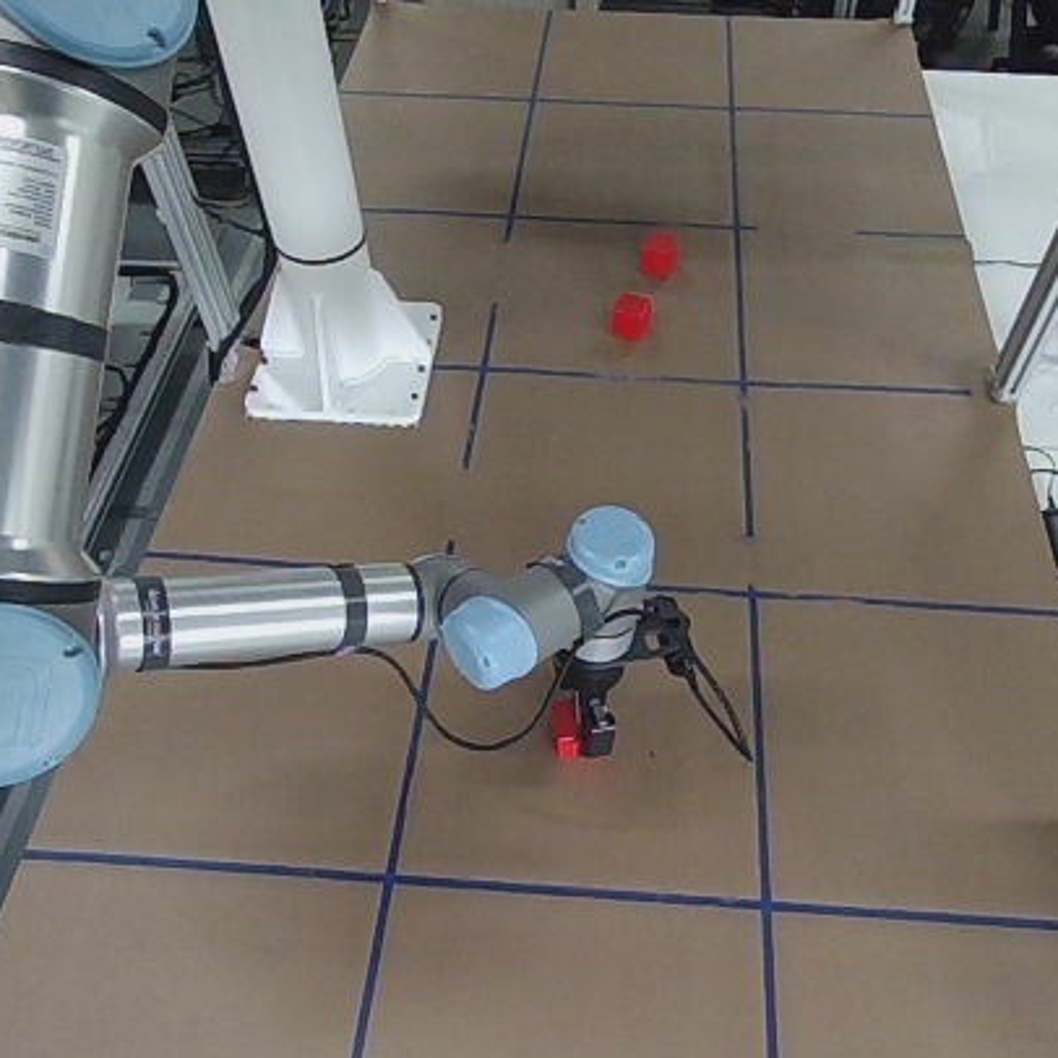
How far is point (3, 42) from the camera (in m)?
0.519
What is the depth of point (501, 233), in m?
1.690
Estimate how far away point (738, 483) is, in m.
1.349
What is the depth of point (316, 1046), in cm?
93.1
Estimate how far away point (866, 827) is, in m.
1.059
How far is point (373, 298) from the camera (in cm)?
136.9
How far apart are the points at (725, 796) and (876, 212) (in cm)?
118.1
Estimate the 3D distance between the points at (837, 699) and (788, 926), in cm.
28.4
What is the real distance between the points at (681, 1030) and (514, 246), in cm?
128.1
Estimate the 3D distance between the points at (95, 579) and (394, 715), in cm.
56.5
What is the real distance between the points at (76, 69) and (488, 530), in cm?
81.0
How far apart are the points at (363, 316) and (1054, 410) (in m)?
1.117
